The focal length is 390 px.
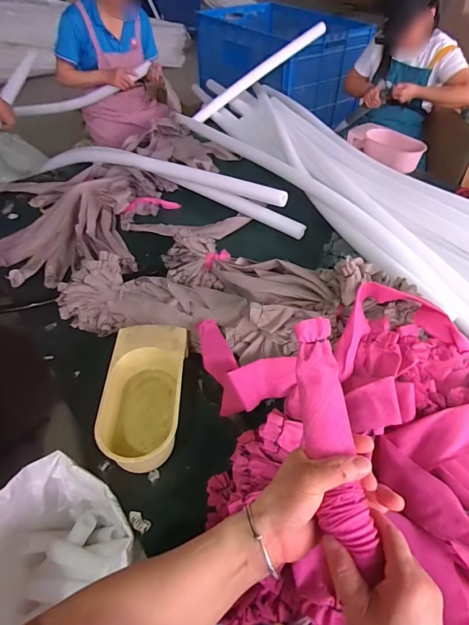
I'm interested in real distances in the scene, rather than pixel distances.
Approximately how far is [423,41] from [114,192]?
1387 mm

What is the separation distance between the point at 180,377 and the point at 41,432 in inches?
32.15

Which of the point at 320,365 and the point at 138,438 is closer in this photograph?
the point at 320,365

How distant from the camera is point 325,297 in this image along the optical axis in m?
0.84

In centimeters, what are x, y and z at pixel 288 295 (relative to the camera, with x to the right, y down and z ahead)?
(11.7, -3.6, 85.2)

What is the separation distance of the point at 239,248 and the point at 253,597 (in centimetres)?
79.5

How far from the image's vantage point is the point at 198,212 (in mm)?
1229

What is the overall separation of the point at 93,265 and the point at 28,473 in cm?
43.9

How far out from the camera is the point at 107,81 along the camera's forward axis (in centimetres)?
149.7

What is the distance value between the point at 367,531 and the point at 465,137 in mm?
1856

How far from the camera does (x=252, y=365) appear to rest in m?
0.74

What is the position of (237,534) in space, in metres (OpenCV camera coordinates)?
(0.003, 0.194, 0.344)

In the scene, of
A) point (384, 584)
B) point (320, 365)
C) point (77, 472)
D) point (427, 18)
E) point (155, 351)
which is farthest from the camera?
point (427, 18)

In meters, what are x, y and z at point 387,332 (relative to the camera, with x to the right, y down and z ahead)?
(0.276, 0.037, 0.712)

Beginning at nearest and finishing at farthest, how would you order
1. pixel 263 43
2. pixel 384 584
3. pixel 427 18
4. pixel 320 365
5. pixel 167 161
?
pixel 384 584 < pixel 320 365 < pixel 167 161 < pixel 427 18 < pixel 263 43

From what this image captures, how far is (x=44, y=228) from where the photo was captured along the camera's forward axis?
104.9 cm

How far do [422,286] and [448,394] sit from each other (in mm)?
249

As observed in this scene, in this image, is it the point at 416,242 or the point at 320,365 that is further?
the point at 416,242

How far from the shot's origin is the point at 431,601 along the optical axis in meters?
0.29

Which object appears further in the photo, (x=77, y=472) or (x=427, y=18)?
(x=427, y=18)

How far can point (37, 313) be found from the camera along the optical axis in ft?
3.18

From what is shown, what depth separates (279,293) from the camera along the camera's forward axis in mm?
854

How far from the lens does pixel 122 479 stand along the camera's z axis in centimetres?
66.4
